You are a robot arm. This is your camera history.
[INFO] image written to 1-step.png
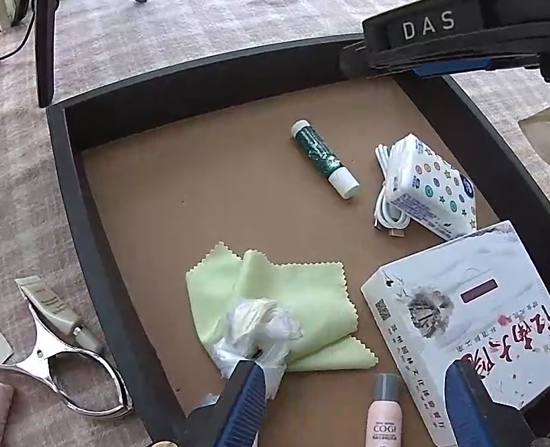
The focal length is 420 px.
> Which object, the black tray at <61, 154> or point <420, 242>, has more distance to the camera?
point <420, 242>
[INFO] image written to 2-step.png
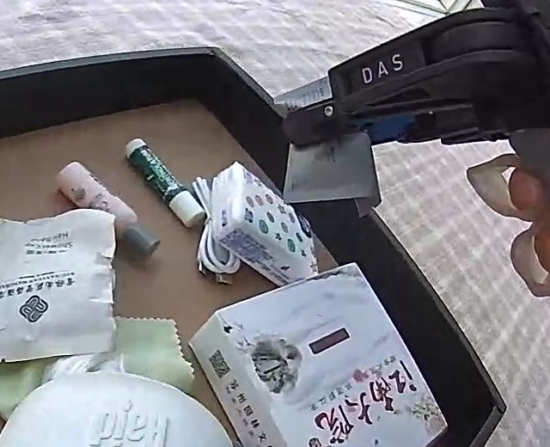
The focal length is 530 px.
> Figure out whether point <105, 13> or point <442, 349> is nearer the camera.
point <442, 349>
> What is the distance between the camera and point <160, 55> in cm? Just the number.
37.2
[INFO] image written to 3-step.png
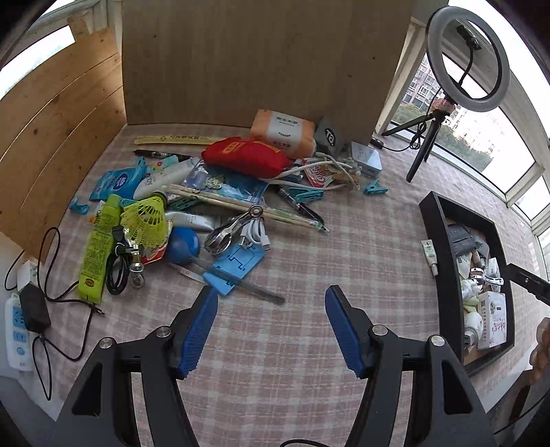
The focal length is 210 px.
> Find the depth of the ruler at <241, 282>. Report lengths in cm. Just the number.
22.2
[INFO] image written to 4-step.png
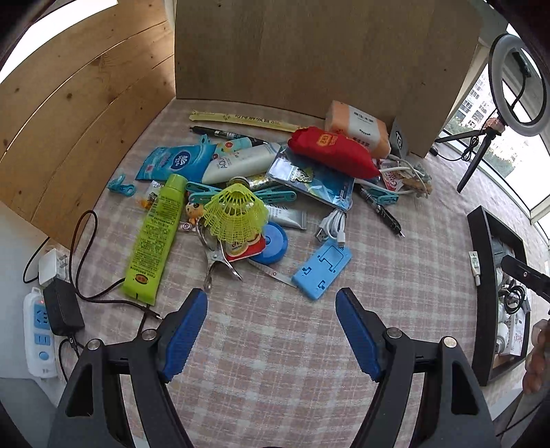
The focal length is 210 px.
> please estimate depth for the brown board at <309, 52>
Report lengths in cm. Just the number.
23.5
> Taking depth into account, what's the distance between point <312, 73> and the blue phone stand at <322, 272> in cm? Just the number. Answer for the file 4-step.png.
30.2
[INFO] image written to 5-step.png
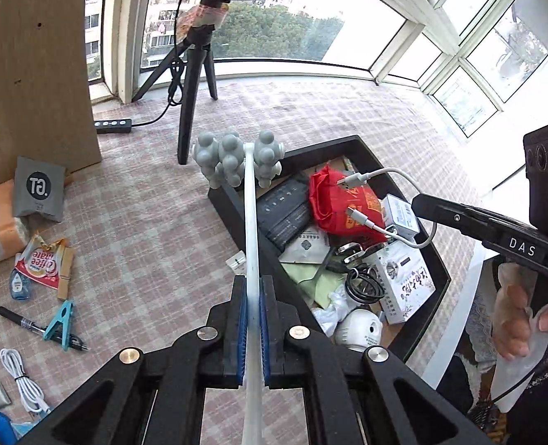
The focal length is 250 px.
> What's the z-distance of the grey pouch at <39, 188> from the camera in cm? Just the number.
19.2
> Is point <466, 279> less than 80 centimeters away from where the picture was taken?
Yes
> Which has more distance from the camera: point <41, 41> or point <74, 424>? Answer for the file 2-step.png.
point <41, 41>
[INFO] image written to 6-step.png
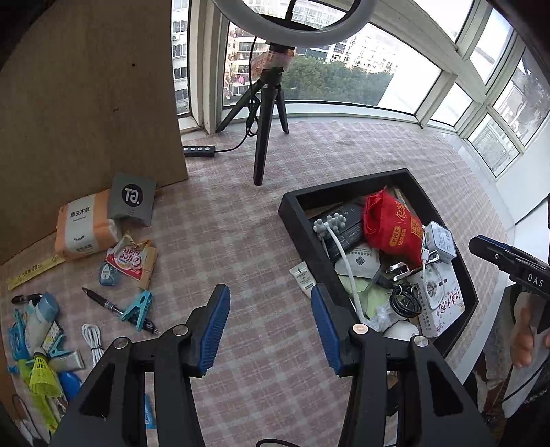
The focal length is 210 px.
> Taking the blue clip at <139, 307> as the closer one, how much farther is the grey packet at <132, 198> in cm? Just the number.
5.0
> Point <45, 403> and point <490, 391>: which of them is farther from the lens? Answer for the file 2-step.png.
point <490, 391>
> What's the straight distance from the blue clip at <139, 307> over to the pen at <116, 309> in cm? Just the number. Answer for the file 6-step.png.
3.9
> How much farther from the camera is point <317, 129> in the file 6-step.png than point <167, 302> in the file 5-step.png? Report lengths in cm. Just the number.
20.1
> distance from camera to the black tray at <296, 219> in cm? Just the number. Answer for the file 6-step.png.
26.5
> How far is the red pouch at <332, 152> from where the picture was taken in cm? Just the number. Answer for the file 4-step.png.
21.0
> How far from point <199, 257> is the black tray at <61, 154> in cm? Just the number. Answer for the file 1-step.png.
10.8
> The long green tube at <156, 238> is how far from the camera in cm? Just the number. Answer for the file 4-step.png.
20.1
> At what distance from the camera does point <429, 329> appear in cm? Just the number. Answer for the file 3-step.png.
22.3
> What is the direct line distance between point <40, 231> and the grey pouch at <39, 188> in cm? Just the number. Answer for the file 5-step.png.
4.9
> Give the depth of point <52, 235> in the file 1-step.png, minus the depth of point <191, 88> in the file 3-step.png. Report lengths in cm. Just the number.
-5.4
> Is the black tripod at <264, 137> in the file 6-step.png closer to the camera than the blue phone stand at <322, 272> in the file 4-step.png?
No
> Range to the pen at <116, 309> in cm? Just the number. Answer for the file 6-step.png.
19.8
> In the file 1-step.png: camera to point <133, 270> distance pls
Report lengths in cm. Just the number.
24.5
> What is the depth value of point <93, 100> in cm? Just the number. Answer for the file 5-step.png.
28.6
